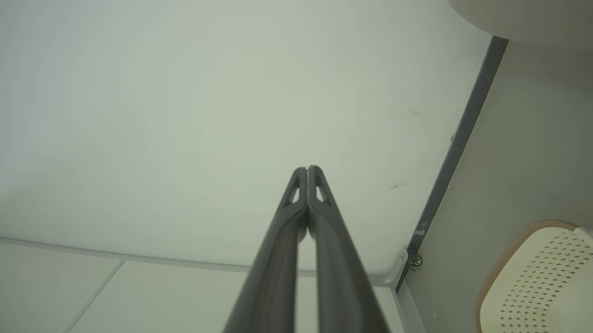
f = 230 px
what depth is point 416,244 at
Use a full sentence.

Point 416,244 sits 1.02 metres from the camera.

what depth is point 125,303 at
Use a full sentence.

Point 125,303 sits 0.87 metres from the camera.

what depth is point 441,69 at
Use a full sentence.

Point 441,69 sits 0.65 metres from the camera.

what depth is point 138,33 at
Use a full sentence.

Point 138,33 sits 0.60 metres from the camera.

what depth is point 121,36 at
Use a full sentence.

Point 121,36 sits 0.60 metres from the camera.

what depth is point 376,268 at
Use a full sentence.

Point 376,268 sits 1.11 metres from the camera.

